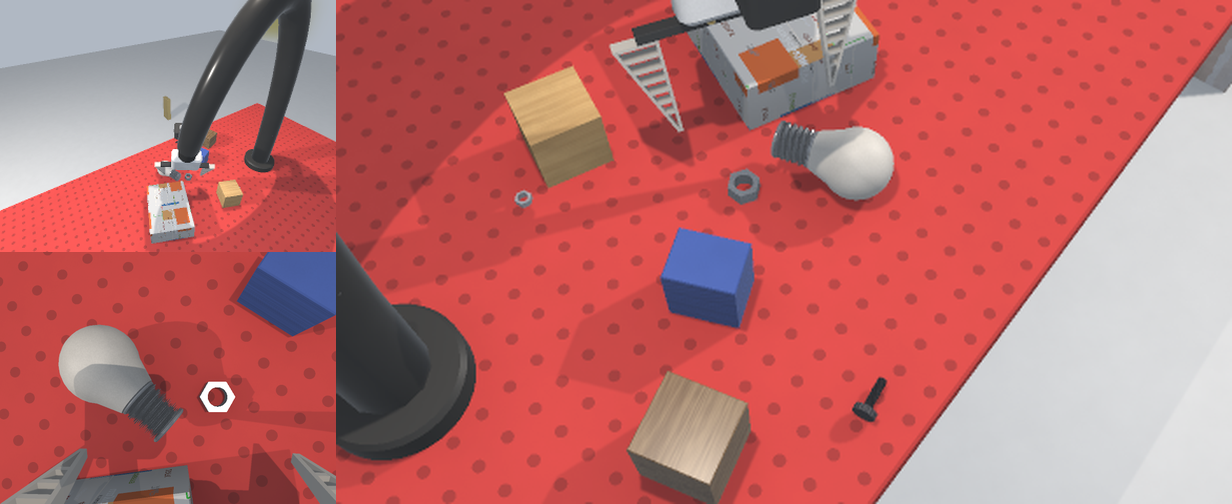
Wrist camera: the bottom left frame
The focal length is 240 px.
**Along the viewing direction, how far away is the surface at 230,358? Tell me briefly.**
The range from the camera to the surface at 230,358 is 6.5 inches.

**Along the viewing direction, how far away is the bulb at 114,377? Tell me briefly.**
The range from the camera to the bulb at 114,377 is 5.0 inches.

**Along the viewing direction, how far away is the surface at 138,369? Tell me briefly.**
The range from the camera to the surface at 138,369 is 5.3 inches.

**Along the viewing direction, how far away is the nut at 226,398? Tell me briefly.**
The range from the camera to the nut at 226,398 is 6.1 inches.

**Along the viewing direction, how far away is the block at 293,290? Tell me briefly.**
The range from the camera to the block at 293,290 is 4.7 inches.

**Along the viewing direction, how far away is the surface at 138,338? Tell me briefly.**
The range from the camera to the surface at 138,338 is 6.6 inches.

